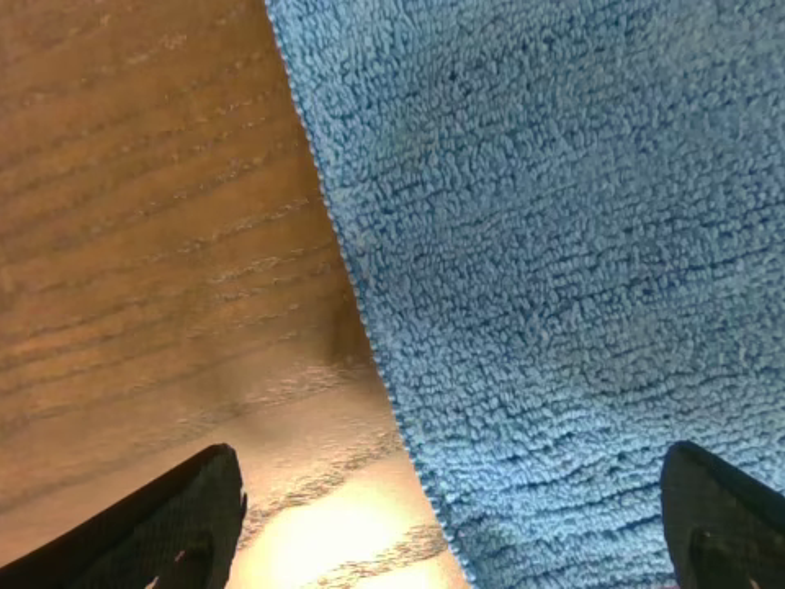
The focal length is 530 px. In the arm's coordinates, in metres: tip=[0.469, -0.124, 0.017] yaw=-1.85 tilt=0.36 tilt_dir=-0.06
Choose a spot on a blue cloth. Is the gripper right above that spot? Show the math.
Blue cloth: pixel (646, 182)
Spot straight below the gripper: (451, 439)
Offset right in the image ≈ 0.040 m
Offset up in the image ≈ 0.056 m
Image right, in the arm's axes = (cos(yaw), sin(yaw)) = (cos(-1.85), sin(-1.85)) = (-0.276, -0.961)
Image up, in the arm's axes = (-sin(yaw), cos(yaw)) = (0.961, -0.276)
Move = offset right × image right + offset up × image up = 0.040 × (-0.276, -0.961) + 0.056 × (0.961, -0.276) = (0.043, -0.054) m
Goal = tip + move = (0.469, -0.124) + (0.043, -0.054) = (0.512, -0.178) m
Distance to move = √(0.043² + (-0.054)²) = 0.069 m
Lined up (within 0.02 m)? 0.069 ≥ 0.02, so no
